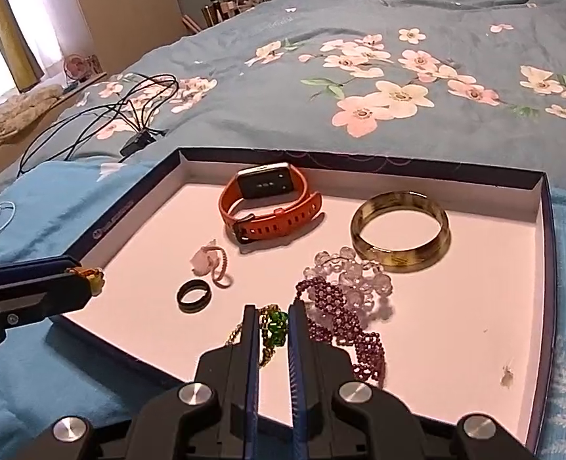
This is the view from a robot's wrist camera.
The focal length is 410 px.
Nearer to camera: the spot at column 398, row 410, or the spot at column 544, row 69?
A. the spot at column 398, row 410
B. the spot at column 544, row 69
A. the spot at column 398, row 410
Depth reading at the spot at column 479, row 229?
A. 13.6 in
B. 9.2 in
B. 9.2 in
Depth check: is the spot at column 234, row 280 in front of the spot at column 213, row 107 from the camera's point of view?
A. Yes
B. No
A. Yes
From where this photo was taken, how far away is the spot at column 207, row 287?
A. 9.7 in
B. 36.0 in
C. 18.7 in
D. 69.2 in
A. 9.7 in
